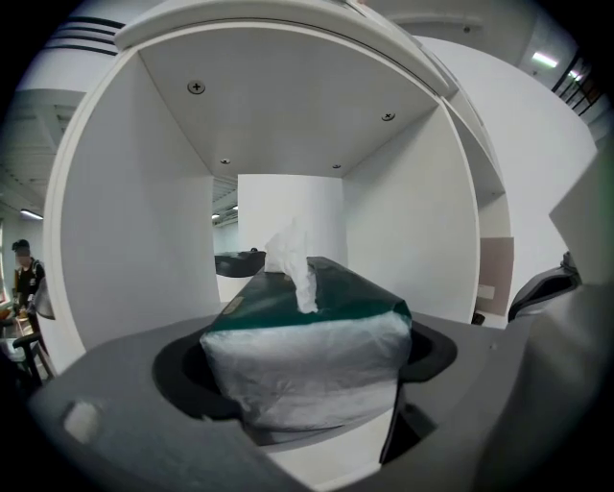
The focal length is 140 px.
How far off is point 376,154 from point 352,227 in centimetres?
13.8

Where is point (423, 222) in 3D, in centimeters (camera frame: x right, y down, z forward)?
(12.6, -2.3, 13.3)

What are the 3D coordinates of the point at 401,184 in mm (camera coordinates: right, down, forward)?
(115, -74, 154)

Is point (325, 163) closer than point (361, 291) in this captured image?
No

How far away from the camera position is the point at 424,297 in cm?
13.4

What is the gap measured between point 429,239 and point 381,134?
0.140 m

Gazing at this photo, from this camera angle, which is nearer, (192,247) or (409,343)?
(409,343)

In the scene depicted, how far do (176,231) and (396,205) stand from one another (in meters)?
0.253

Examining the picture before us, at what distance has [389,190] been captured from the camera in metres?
0.174

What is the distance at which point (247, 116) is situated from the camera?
0.363 feet

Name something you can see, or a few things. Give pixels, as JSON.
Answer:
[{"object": "open white shelf cubby", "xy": [145, 222]}, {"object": "pack", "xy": [320, 310]}]

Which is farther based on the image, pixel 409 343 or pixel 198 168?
pixel 198 168

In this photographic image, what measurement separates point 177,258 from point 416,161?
10.70 inches

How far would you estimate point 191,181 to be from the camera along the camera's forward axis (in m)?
0.142

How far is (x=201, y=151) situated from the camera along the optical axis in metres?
0.146

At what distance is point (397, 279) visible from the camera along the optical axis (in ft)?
0.575

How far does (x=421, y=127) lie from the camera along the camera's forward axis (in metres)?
0.108

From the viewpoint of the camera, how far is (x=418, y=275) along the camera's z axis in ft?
0.470
